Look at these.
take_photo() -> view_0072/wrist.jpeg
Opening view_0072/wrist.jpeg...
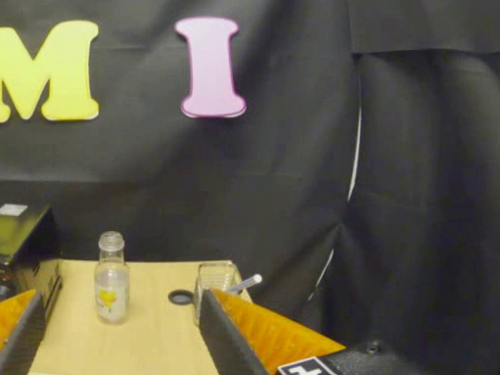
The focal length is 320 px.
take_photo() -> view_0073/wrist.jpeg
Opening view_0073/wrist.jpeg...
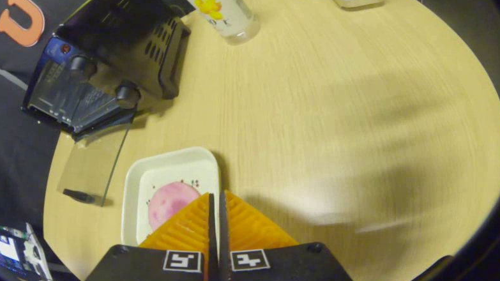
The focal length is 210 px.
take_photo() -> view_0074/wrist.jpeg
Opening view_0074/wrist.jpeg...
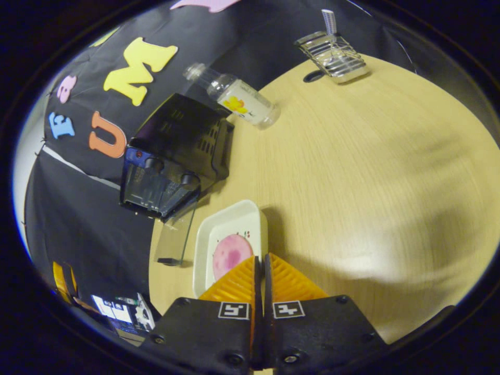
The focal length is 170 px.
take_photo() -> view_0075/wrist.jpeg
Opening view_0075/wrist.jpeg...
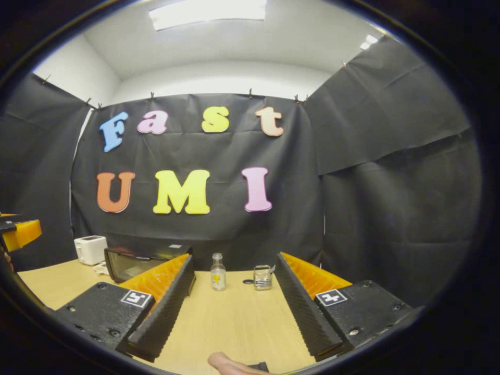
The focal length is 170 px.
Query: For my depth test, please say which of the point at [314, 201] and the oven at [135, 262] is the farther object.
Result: the point at [314, 201]
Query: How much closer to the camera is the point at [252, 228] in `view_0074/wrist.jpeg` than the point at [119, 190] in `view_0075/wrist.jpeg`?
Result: 668 millimeters
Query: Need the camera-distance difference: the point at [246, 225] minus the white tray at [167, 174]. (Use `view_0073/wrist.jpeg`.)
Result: -118 millimeters
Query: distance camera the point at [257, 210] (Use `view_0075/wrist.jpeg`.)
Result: 987 millimeters
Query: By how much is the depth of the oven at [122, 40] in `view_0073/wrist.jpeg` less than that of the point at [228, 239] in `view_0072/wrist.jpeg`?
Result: 680 millimeters
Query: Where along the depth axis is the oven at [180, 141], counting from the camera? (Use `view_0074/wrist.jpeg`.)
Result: 281 millimeters
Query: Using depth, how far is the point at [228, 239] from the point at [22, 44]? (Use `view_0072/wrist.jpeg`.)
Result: 808 millimeters
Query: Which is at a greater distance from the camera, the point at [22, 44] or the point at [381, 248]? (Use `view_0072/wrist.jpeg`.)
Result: the point at [381, 248]
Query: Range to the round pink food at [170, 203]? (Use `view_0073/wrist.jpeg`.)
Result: 204 millimeters
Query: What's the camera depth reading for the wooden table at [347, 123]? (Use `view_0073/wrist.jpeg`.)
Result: 160 millimeters
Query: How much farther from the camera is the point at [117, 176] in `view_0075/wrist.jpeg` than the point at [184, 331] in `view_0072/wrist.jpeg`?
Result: 343 millimeters
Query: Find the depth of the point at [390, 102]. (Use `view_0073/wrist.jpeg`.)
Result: 145 millimeters
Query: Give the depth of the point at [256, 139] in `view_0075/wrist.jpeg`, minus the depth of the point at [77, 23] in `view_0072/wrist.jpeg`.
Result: 475 millimeters
